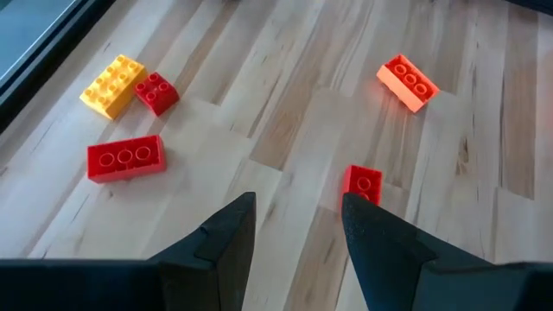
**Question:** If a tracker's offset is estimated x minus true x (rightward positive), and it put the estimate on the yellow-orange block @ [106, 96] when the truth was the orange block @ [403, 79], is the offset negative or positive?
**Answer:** negative

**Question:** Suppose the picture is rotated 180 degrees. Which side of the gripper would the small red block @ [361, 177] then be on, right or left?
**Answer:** left

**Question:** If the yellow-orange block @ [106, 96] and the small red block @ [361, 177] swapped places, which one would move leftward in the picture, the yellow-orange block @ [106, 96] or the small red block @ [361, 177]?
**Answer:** the small red block

